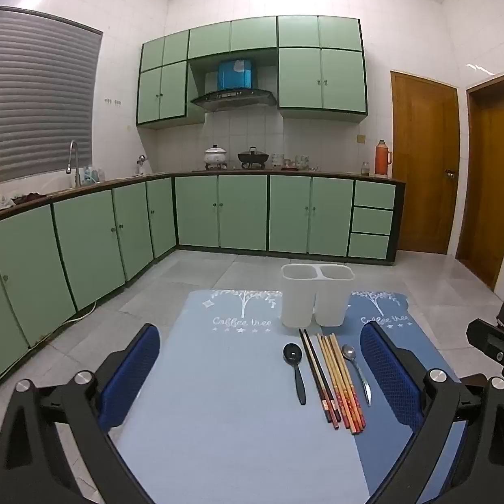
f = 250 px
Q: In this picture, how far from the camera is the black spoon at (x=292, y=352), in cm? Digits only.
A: 43.6
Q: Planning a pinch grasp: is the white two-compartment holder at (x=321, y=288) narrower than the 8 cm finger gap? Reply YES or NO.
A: NO
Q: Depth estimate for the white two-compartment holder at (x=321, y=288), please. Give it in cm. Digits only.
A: 48.9
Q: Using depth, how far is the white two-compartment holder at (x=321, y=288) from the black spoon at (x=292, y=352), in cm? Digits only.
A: 14.1
